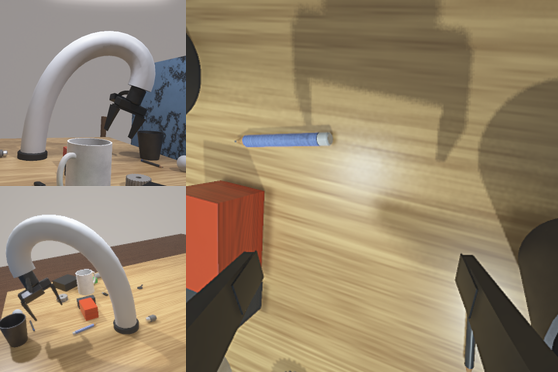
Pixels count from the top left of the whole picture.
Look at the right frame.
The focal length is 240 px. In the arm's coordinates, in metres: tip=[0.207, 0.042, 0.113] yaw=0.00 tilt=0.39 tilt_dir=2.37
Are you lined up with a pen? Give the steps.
Pen: at (287, 139)
Spot straight below the gripper: (395, 215)
Error right in the image ~ -0.090 m
Error up in the image ~ 0.058 m
Image right, in the arm's axes = (cos(yaw), sin(yaw)) = (cos(0.00), sin(0.00)) = (1.000, 0.000)
Image up, in the arm's axes = (-sin(yaw), cos(yaw)) = (0.000, 1.000)
Move = error right * image right + error up * image up = -0.090 * (1.000, 0.000) + 0.058 * (0.000, 1.000) = (-0.090, 0.058) m
Target = tip + move = (0.207, 0.042) + (-0.090, 0.058) = (0.117, 0.100) m
Length of the move = sqrt((-0.090)**2 + 0.058**2) = 0.107 m
Lined up (within 0.02 m)? 0.107 >= 0.02, so no
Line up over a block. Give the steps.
Block: at (212, 229)
Spot straight below the gripper: (395, 215)
Error right in the image ~ -0.134 m
Error up in the image ~ -0.010 m
Image right, in the arm's axes = (cos(yaw), sin(yaw)) = (cos(0.00), sin(0.00)) = (1.000, 0.000)
Image up, in the arm's axes = (-sin(yaw), cos(yaw)) = (0.000, 1.000)
Move = error right * image right + error up * image up = -0.134 * (1.000, 0.000) + (-0.010) * (0.000, 1.000) = (-0.134, -0.010) m
Target = tip + move = (0.207, 0.042) + (-0.134, -0.010) = (0.073, 0.032) m
Length of the move = sqrt((-0.134)**2 + (-0.010)**2) = 0.134 m
Lined up already (within 0.02 m)? 0.134 >= 0.02, so no
